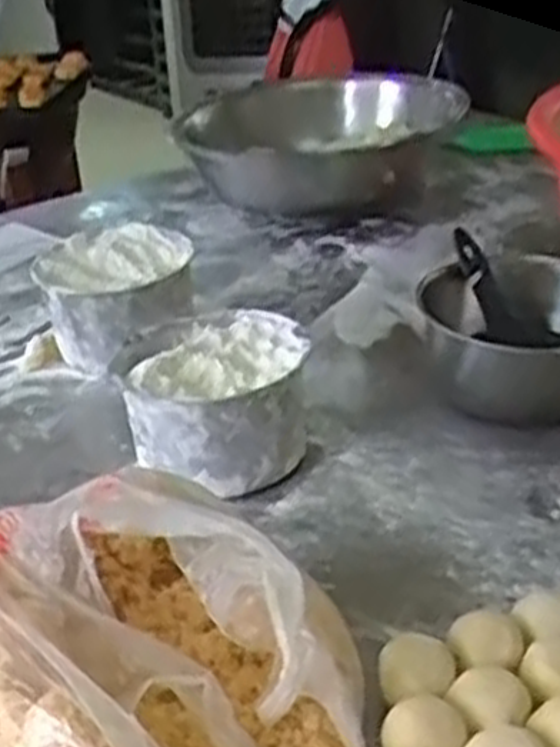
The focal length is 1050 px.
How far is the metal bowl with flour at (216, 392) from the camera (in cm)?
83.4
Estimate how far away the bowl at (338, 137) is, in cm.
139.4
